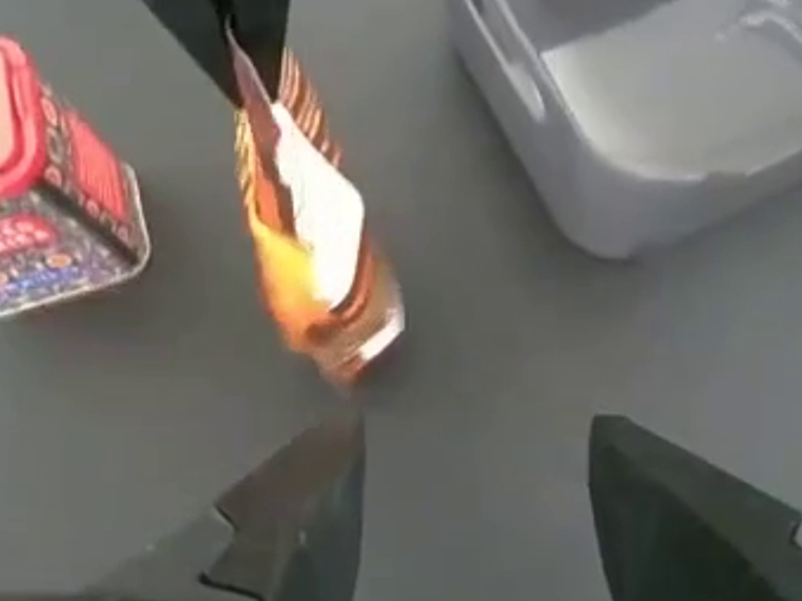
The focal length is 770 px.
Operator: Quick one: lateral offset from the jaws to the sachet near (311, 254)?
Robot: 0.034 m left or so.
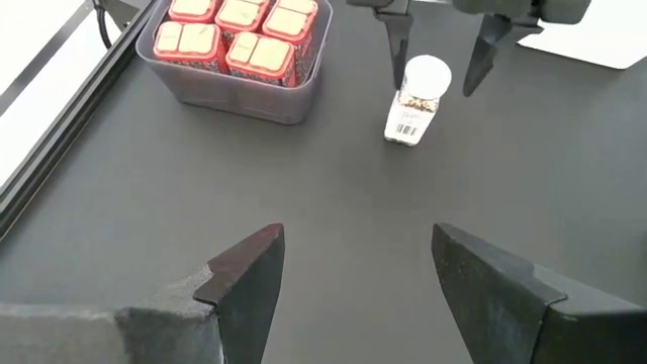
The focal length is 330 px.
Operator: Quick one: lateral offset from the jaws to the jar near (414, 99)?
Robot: 0.075 m right or so.
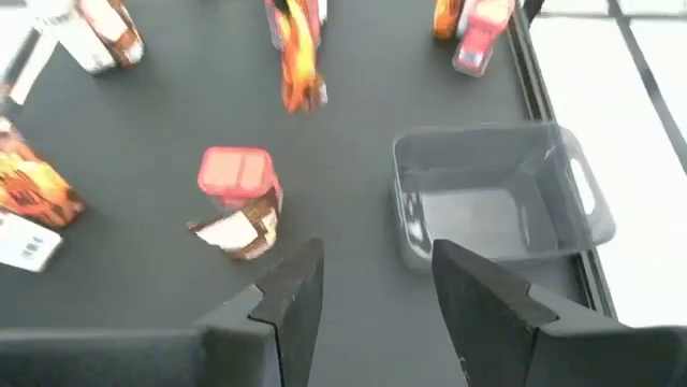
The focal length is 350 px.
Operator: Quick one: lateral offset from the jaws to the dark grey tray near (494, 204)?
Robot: 0.169 m right or so.
